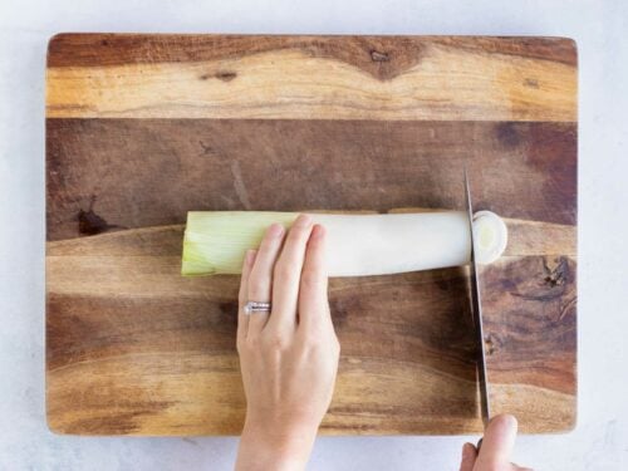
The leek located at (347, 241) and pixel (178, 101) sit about sixteen centimetres from each other.
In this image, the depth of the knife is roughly seventy centimetres.
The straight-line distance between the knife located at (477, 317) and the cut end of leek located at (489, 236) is six centimetres.
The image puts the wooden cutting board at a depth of seventy-two centimetres.
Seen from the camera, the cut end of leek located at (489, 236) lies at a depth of seventy centimetres.
